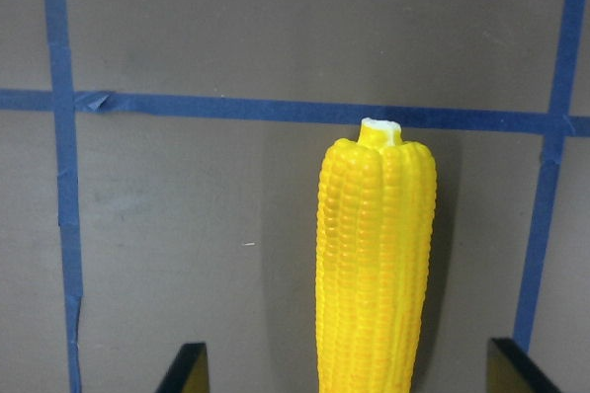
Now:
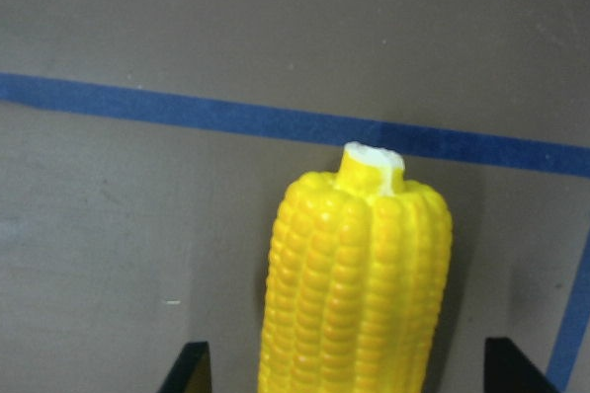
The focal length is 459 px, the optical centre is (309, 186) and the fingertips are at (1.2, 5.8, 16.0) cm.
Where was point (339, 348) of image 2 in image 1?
[369, 242]
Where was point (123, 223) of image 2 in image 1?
[213, 190]
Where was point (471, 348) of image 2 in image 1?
[464, 263]
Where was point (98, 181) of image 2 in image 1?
[196, 161]
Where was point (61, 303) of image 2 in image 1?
[172, 250]
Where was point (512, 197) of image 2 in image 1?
[480, 151]
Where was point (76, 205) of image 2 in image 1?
[182, 180]
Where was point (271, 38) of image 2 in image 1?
[306, 56]
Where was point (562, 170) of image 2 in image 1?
[514, 129]
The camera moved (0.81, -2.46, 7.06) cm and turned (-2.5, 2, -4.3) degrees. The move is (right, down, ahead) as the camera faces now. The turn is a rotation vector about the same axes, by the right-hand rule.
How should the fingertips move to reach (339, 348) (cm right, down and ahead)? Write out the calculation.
In image 1: (369, 242)
Lens distortion: small
Corrected for the turn = (369, 242) rotated by (2.5, -2, 4.3) degrees = (349, 225)
Disparity in y = 225 - 348 = -123 px
Pixels from centre = 225 - 186 = 39 px
Depth = (focal length · move down - pixels from centre · move ahead) / disparity = (459 · (-2.46) - 39 · 7.06) / (-123) = (-1129.14 - 275.34) / (-123) = -1404.48 / (-123) = 11.4 cm
Right of the camera = (x - centre x) · depth / focal length = (339 - 309) · 11.4 / 459 = 0.7 cm
Down from the camera = (y - centre y) · depth / focal length = (348 - 186) · 11.4 / 459 = 4.0 cm
Offset = (right, down, depth) - fingertips = (0.7, 4.0, 11.4) - (1.2, 5.8, 16.0) = (-0.5, -1.8, -4.6) cm
If I closed now, would that point be between the fingertips? no
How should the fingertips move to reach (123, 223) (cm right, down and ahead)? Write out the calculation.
In image 1: (213, 190)
Lens distortion: small
Corrected for the turn = (213, 190) rotated by (2.5, -2, 4.3) degrees = (197, 162)
Disparity in x = 197 - 123 = 74 px
Pixels from centre = 197 - 309 = -112 px
Depth = (focal length · move right - pixels from centre · move ahead) / disparity = (459 · 0.81 - (-112) · 7.06) / 74 = (371.79 - (-790.72)) / 74 = 1162.51 / 74 = 15.7 cm
Right of the camera = (x - centre x) · depth / focal length = (123 - 309) · 15.7 / 459 = -6.4 cm
Down from the camera = (y - centre y) · depth / focal length = (223 - 186) · 15.7 / 459 = 1.3 cm
Offset = (right, down, depth) - fingertips = (-6.4, 1.3, 15.7) - (1.2, 5.8, 16.0) = (-7.6, -4.5, -0.3) cm
If I closed now, would that point be between the fingertips? no
